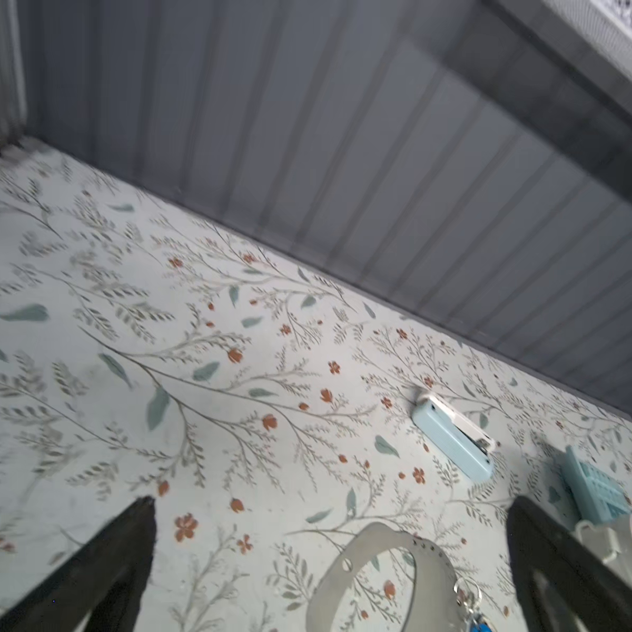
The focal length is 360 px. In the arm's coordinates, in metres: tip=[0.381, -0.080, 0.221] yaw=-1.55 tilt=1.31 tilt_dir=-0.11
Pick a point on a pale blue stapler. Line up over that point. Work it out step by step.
Pale blue stapler: at (454, 437)
Spot straight below the gripper: below the image
Offset right in the image ≈ 0.247 m
Offset up in the image ≈ 0.168 m
Image right, in the arm's axes = (cos(yaw), sin(yaw)) = (cos(-1.55), sin(-1.55)) = (0.021, -1.000)
Image up, in the arm's axes = (-sin(yaw), cos(yaw)) = (1.000, 0.021)
Move = offset right · image right + offset up · image up = 0.247 · (0.021, -1.000) + 0.168 · (1.000, 0.021) = (0.173, -0.243) m
Goal = tip + move = (0.381, -0.080) + (0.173, -0.243) = (0.554, -0.323) m
Length of the move = √(0.173² + (-0.243)²) = 0.298 m
Lined up before moving (within 0.02 m)? 0.298 ≥ 0.02, so no
